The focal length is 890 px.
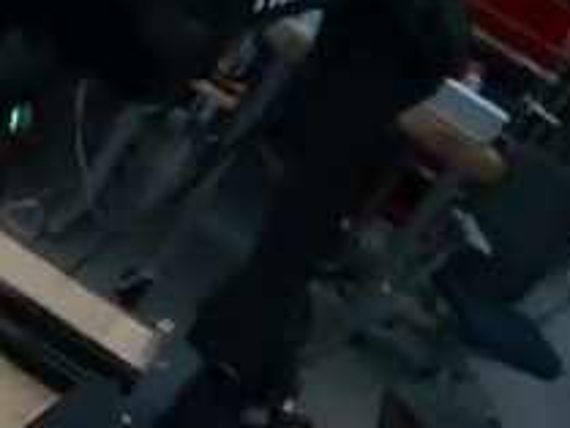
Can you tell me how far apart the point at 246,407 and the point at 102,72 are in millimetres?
445

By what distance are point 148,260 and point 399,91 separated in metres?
2.760

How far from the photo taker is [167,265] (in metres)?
3.258

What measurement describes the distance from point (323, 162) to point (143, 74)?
10.75 inches

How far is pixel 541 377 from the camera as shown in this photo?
3.429m

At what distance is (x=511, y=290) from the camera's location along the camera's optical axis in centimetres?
362.7

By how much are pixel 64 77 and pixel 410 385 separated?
11.326 ft

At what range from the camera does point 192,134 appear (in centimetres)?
354.1

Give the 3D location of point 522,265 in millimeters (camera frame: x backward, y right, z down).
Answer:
(-3613, 922, 210)

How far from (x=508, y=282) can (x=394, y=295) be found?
448 mm

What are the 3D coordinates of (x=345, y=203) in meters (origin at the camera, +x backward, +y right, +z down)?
(-0.576, 0.036, -0.006)

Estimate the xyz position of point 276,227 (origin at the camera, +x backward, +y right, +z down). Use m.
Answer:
(-0.608, -0.007, 0.010)

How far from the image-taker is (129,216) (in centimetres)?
343.9

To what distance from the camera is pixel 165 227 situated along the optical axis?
3.510m

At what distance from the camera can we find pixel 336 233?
596mm

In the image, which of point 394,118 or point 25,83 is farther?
point 394,118

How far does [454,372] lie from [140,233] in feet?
4.687

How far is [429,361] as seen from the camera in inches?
145.33

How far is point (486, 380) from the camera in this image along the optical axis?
3.900 m
